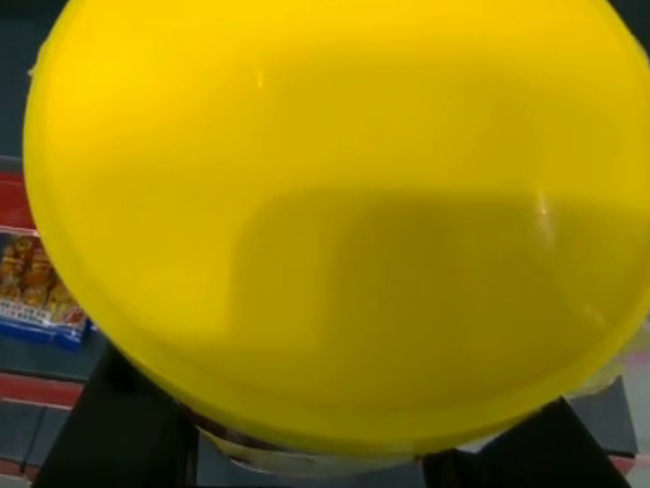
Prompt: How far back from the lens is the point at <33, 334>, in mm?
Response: Approximately 677 mm

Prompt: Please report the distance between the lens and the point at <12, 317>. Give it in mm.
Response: Approximately 677 mm

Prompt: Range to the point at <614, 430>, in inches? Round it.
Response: Approximately 29 in

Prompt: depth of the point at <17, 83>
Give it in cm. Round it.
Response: Approximately 37 cm

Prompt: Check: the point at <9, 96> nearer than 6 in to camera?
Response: No

